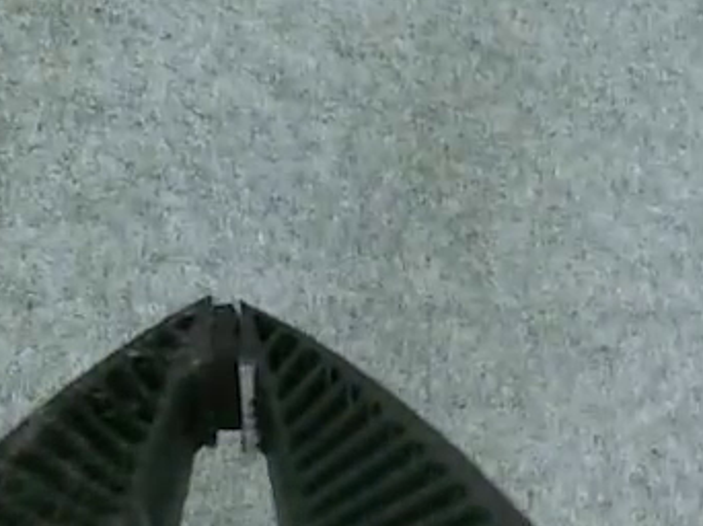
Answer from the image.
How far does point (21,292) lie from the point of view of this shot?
Point (21,292) appears at a camera distance of 287mm.
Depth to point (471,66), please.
The distance from the camera to point (471,66) comes out to 378mm.
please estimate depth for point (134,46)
From the lens, point (134,46) is about 314mm away.
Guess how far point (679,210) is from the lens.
The distance from the camera to point (679,210) is 416mm.
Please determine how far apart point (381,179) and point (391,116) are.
The 3D distance between point (381,179) and point (391,116) comes to 26mm.
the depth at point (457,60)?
Point (457,60) is at a depth of 375mm.
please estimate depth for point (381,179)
From the lens, point (381,179) is about 352mm away.
